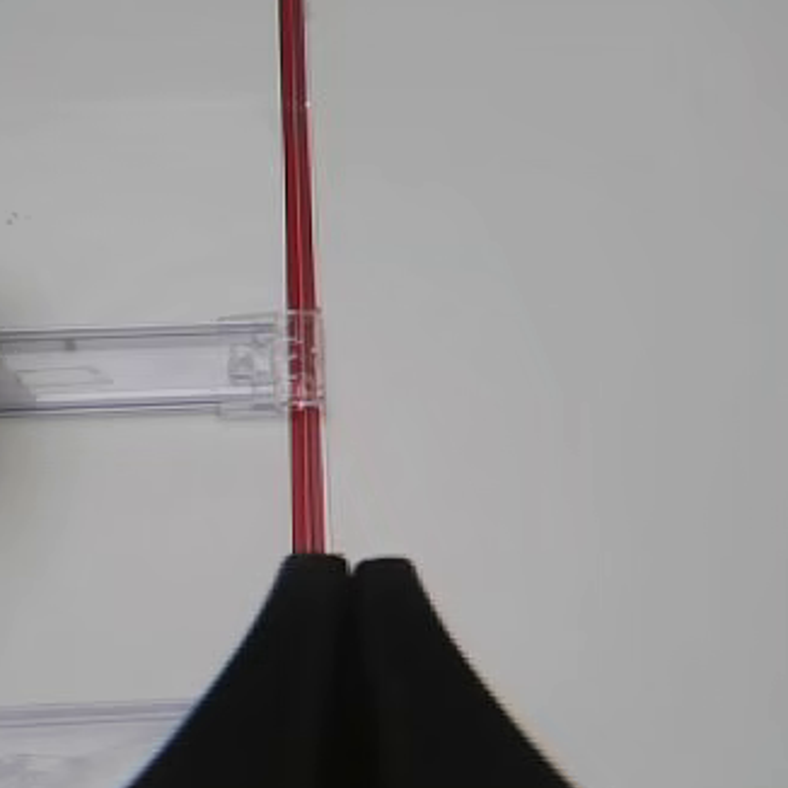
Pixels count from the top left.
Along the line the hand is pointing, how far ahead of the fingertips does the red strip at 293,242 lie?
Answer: 32.4 cm
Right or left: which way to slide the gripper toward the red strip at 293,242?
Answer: Left
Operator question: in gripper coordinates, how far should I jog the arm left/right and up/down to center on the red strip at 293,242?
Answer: 2.0 cm left, 6.1 cm down
